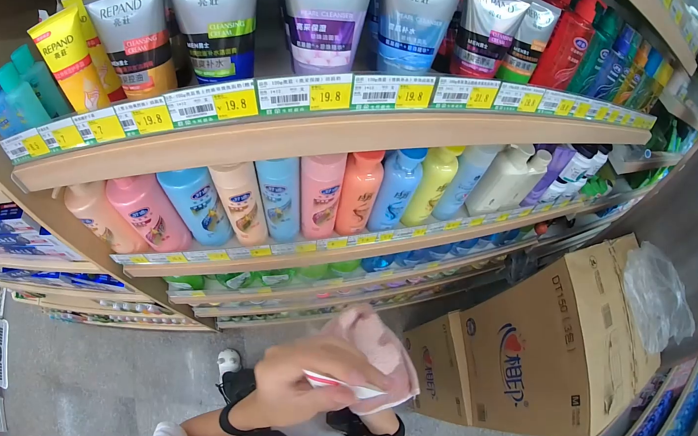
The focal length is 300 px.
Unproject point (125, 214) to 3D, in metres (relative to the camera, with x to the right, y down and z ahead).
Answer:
(-0.319, 0.001, 0.346)

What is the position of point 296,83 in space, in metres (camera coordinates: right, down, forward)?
(-0.041, -0.109, 0.226)

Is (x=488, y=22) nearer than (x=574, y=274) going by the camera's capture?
Yes

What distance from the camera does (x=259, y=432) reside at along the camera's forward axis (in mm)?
242

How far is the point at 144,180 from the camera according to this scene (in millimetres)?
345

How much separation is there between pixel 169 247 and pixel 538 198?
80.7 centimetres

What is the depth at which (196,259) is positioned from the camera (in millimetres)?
487

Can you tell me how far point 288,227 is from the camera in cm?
50.3

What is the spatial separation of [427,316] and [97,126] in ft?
5.531

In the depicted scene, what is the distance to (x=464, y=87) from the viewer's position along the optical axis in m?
0.263

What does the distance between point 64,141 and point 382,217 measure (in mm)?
474

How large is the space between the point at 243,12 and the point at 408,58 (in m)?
0.144

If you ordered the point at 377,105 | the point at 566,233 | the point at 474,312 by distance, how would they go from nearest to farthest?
the point at 377,105 → the point at 474,312 → the point at 566,233

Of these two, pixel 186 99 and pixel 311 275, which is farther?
pixel 311 275

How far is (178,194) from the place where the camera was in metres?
0.375

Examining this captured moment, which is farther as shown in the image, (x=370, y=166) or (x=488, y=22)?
(x=370, y=166)

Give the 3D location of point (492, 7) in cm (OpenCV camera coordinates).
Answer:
(14.4, -19.0, 20.9)

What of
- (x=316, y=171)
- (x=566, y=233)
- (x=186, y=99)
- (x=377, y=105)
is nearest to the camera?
(x=186, y=99)

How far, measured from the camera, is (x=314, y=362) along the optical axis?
0.173m

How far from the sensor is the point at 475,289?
138.0 centimetres

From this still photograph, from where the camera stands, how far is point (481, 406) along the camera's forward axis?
764mm

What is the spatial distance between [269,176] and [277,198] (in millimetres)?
42

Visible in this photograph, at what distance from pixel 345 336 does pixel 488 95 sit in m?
0.289
